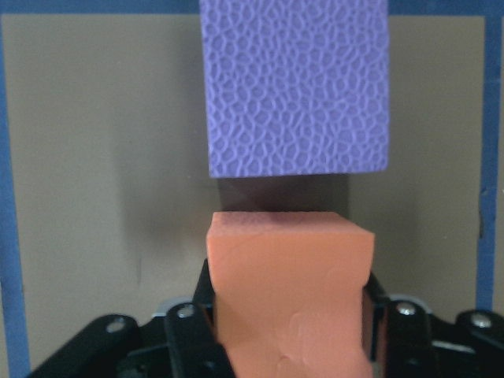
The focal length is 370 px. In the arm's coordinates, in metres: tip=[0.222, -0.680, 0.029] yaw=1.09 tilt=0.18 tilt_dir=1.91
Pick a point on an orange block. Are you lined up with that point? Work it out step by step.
Orange block: at (287, 291)
Going straight down, the gripper lands at: (284, 277)
Error right in the picture ≈ -0.005 m
Error up in the picture ≈ 0.005 m (measured in the arm's xy plane; from this camera angle, the point appears below the landing spot)
Picture right, in the arm's axes = (cos(yaw), sin(yaw)) = (cos(1.09), sin(1.09)) = (0.462, 0.887)
Picture up, in the arm's axes = (-sin(yaw), cos(yaw)) = (-0.887, 0.462)
Move = error right × picture right + error up × picture up = -0.005 × (0.462, 0.887) + 0.005 × (-0.887, 0.462) = (-0.007, -0.002) m
Target = tip + move = (0.222, -0.680) + (-0.007, -0.002) = (0.215, -0.682) m
Length of the move = √((-0.007)² + (-0.002)²) = 0.007 m
Lined up (within 0.02 m)? 0.007 < 0.02, so yes
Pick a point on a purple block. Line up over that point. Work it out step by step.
Purple block: at (298, 87)
Going straight down, the gripper lands at: (284, 277)
Error right in the picture ≈ -0.002 m
Error up in the picture ≈ 0.072 m
Picture right, in the arm's axes = (cos(yaw), sin(yaw)) = (cos(1.09), sin(1.09)) = (0.462, 0.887)
Picture up, in the arm's axes = (-sin(yaw), cos(yaw)) = (-0.887, 0.462)
Move = error right × picture right + error up × picture up = -0.002 × (0.462, 0.887) + 0.072 × (-0.887, 0.462) = (-0.065, 0.031) m
Target = tip + move = (0.222, -0.680) + (-0.065, 0.031) = (0.157, -0.649) m
Length of the move = √((-0.065)² + 0.031²) = 0.072 m
Lined up to begin with (within 0.02 m)? 0.072 ≥ 0.02, so no
